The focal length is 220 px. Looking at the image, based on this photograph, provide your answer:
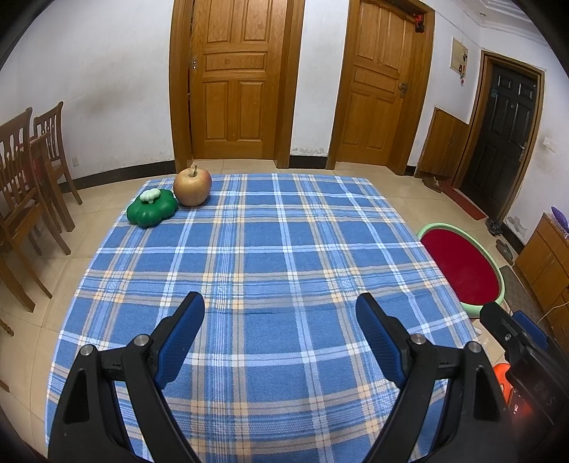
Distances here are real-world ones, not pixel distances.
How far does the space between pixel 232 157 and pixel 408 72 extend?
81.96 inches

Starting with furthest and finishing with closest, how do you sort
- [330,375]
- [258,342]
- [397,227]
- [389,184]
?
1. [389,184]
2. [397,227]
3. [258,342]
4. [330,375]

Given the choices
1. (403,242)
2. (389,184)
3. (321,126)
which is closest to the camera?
(403,242)

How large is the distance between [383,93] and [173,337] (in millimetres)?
2432

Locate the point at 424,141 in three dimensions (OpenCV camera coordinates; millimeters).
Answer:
(1580, -1042, 1890)

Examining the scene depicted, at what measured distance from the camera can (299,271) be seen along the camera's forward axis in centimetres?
27.2

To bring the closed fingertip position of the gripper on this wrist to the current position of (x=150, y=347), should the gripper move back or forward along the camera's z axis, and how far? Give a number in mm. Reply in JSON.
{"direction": "back", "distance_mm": 66}

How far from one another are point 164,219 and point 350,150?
2.151 metres

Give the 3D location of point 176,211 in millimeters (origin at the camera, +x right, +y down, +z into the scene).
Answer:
(-185, -42, 352)

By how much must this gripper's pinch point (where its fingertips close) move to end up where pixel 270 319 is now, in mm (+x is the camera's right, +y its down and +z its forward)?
(-12, 53, 86)

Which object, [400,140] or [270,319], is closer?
[270,319]

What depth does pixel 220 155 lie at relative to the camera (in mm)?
1926

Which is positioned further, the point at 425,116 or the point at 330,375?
the point at 425,116

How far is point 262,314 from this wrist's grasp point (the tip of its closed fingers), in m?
0.104

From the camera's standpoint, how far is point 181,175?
33.6 cm

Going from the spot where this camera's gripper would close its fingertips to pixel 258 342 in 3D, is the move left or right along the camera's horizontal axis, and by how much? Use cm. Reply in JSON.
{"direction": "left", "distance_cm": 2.3}

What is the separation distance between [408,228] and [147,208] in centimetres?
46.8

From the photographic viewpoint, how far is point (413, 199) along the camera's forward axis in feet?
5.616

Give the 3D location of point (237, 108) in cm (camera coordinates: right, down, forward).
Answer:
(-39.4, -111.4, 166.2)

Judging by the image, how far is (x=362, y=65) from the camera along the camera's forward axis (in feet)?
4.863

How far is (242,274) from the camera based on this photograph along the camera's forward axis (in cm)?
26.0

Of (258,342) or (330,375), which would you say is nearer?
(330,375)

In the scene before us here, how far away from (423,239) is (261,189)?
36.8 cm

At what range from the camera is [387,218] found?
389 mm

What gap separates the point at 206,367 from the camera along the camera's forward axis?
167 mm

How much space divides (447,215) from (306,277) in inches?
78.66

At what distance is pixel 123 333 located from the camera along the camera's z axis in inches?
6.82
